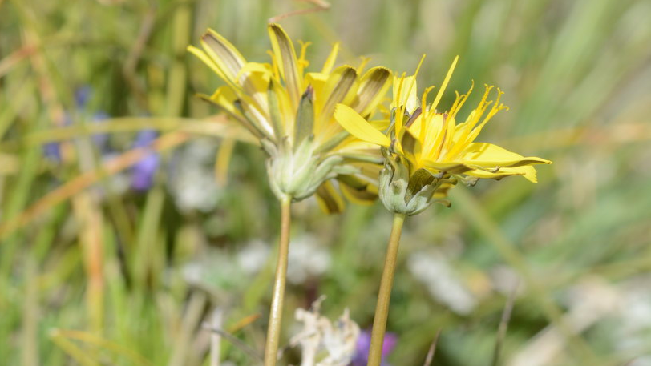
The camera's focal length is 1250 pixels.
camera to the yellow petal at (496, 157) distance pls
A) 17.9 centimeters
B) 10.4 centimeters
A)
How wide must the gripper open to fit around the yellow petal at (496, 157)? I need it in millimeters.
3 millimeters
